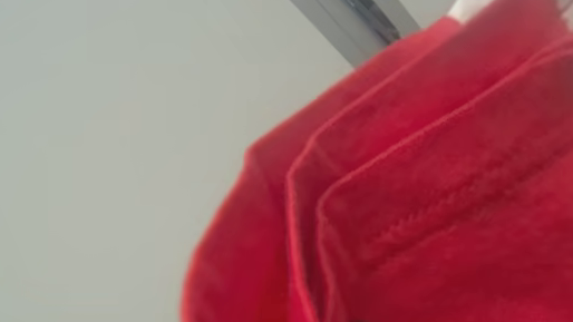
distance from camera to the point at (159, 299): 81.6cm.
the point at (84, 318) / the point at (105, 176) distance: 30.6cm.
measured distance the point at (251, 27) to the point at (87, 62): 18.3cm.
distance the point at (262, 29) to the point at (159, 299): 45.6cm.
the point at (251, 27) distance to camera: 55.4cm.
